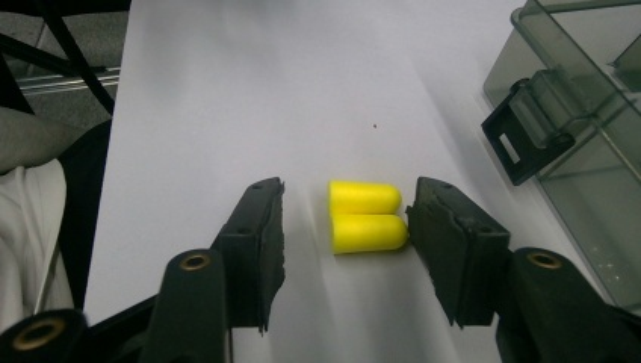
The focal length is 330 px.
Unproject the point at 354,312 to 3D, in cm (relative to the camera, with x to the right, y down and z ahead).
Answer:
(1.0, 3.9, 9.8)

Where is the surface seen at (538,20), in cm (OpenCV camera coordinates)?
(7.0, -5.1, 10.4)

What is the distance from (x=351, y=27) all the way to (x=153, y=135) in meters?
0.11

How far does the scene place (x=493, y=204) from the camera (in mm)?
116

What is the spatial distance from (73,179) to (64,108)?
4.054ft

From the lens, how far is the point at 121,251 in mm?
107

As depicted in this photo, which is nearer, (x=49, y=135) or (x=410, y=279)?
(x=410, y=279)

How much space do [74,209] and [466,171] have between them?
0.23 meters

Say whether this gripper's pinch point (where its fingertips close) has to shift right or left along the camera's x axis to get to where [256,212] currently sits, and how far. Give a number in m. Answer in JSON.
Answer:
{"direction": "left", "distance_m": 0.023}

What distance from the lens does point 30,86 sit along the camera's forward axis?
1.20 metres

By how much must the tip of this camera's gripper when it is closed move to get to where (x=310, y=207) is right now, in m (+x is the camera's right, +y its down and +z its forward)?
(-0.012, 0.003, 0.003)

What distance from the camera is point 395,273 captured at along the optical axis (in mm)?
104

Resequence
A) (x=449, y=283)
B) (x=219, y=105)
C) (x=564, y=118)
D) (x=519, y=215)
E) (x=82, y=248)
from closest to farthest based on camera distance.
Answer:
(x=449, y=283), (x=564, y=118), (x=519, y=215), (x=219, y=105), (x=82, y=248)

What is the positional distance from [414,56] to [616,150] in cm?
9.3

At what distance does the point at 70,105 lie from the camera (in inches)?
46.12

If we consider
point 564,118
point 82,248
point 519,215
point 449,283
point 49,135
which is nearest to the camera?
point 449,283

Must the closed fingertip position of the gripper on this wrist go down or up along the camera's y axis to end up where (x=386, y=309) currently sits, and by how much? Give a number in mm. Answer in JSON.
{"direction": "down", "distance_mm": 32}

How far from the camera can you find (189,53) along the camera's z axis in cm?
15.8

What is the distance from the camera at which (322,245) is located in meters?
0.11

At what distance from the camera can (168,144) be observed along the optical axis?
0.426 ft

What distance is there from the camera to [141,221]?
0.370 feet

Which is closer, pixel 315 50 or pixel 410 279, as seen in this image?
pixel 410 279

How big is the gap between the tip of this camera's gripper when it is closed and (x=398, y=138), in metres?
0.04

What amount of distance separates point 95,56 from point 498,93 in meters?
1.55

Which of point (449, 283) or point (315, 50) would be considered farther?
point (315, 50)

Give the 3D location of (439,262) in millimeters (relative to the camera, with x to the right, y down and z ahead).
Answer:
(28, 19, 78)

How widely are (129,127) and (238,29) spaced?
0.243ft
